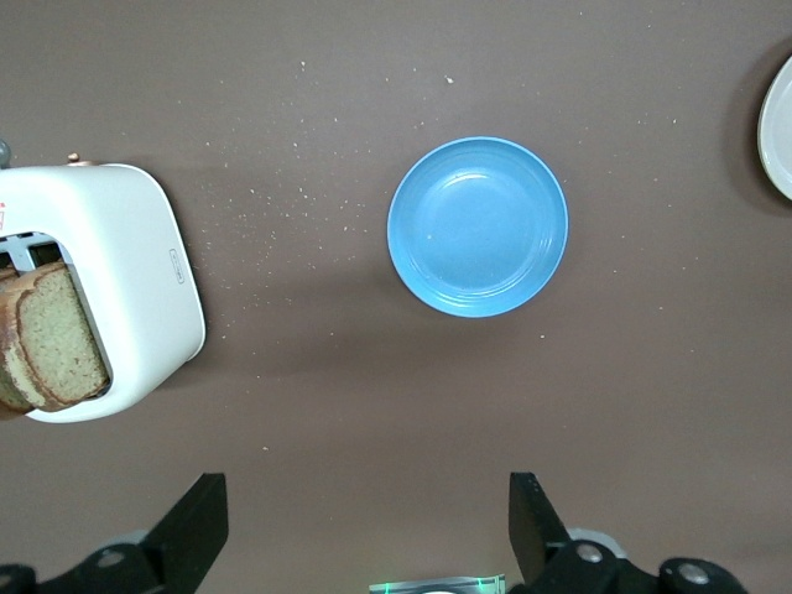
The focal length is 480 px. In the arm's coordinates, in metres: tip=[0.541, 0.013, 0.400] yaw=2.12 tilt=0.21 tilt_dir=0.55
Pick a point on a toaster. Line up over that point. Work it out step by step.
Toaster: at (100, 217)
Spot straight below the gripper: (390, 254)
Error right in the picture ~ -0.238 m
Error up in the picture ~ 0.065 m
Picture right, in the arm's axes = (cos(yaw), sin(yaw)) = (cos(2.12), sin(2.12)) = (-0.522, 0.853)
Picture up, in the arm's axes = (-sin(yaw), cos(yaw)) = (-0.853, -0.522)
Move = error right * picture right + error up * picture up = -0.238 * (-0.522, 0.853) + 0.065 * (-0.853, -0.522) = (0.069, -0.237) m
New position = tip + move = (0.541, 0.013) + (0.069, -0.237) = (0.610, -0.224) m
Distance to move = sqrt(0.069**2 + (-0.237)**2) = 0.247 m
Lined up to begin with (within 0.02 m)? 0.247 >= 0.02, so no
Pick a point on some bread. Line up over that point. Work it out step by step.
Bread: at (53, 370)
Spot straight below the gripper: (390, 254)
Error right in the picture ~ -0.251 m
Error up in the picture ~ -0.041 m
Picture right, in the arm's axes = (cos(yaw), sin(yaw)) = (cos(2.12), sin(2.12)) = (-0.522, 0.853)
Picture up, in the arm's axes = (-sin(yaw), cos(yaw)) = (-0.853, -0.522)
Move = error right * picture right + error up * picture up = -0.251 * (-0.522, 0.853) + (-0.041) * (-0.853, -0.522) = (0.166, -0.193) m
New position = tip + move = (0.541, 0.013) + (0.166, -0.193) = (0.707, -0.180) m
Distance to move = sqrt(0.166**2 + (-0.193)**2) = 0.255 m
Lined up to begin with (within 0.02 m)? 0.255 >= 0.02, so no
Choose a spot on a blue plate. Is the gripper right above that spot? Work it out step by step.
Blue plate: at (477, 219)
Spot straight below the gripper: (390, 254)
Error right in the picture ~ 0.098 m
Error up in the picture ~ 0.038 m
Picture right, in the arm's axes = (cos(yaw), sin(yaw)) = (cos(2.12), sin(2.12)) = (-0.522, 0.853)
Picture up, in the arm's axes = (-sin(yaw), cos(yaw)) = (-0.853, -0.522)
Move = error right * picture right + error up * picture up = 0.098 * (-0.522, 0.853) + 0.038 * (-0.853, -0.522) = (-0.084, 0.064) m
New position = tip + move = (0.541, 0.013) + (-0.084, 0.064) = (0.457, 0.077) m
Distance to move = sqrt((-0.084)**2 + 0.064**2) = 0.106 m
Lined up (within 0.02 m)? 0.106 >= 0.02, so no
